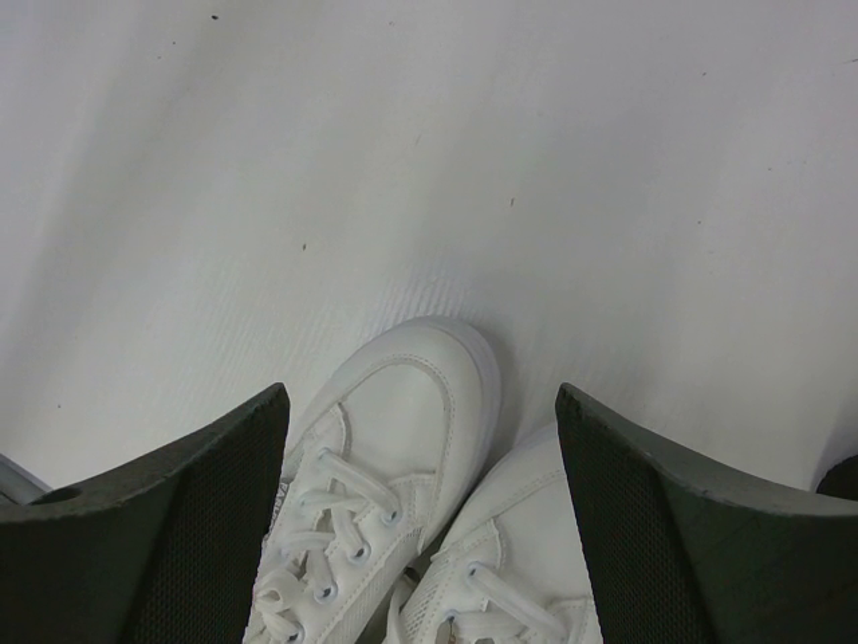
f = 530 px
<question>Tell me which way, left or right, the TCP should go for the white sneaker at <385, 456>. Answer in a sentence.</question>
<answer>Relative to my fingers, the white sneaker at <385, 456> is on my left.</answer>
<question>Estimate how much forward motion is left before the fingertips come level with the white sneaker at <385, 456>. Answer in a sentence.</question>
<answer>In the pointing direction, the distance still to close between the jaws and the white sneaker at <385, 456> is 0.7 inches.</answer>
